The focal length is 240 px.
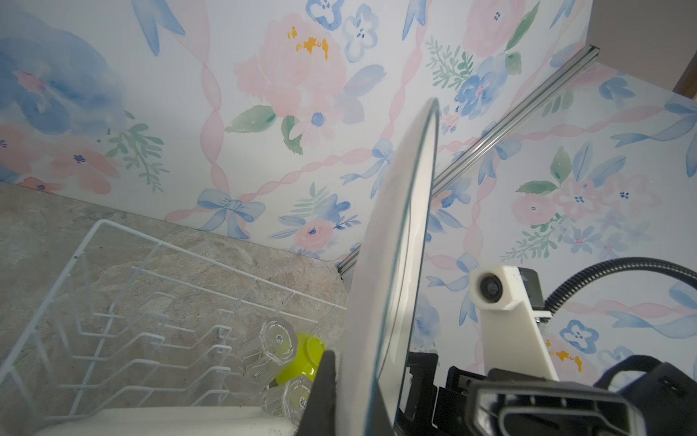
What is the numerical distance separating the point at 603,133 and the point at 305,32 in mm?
750

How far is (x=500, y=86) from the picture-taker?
2.101ft

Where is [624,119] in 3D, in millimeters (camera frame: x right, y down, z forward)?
(687, -239, 594)

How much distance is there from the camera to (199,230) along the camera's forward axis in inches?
20.61

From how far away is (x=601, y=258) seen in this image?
21.97 inches

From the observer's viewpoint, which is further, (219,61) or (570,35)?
(570,35)

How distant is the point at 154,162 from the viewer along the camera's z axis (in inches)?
16.20

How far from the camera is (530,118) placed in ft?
2.348

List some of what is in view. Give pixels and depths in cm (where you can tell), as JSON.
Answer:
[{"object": "lime-green bowl", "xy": [301, 354]}, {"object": "dish rack", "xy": [151, 302], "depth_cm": 37.1}]

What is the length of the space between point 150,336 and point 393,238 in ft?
1.325

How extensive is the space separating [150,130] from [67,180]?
144mm

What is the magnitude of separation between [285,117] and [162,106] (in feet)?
0.621

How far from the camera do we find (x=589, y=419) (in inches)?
4.34

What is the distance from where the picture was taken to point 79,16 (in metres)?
0.274

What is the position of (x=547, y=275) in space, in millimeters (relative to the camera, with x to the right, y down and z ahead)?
(510, 121, 607)

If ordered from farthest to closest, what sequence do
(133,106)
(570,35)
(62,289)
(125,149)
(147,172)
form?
(570,35)
(147,172)
(125,149)
(133,106)
(62,289)

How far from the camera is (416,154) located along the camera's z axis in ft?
0.275

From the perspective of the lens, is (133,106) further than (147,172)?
No
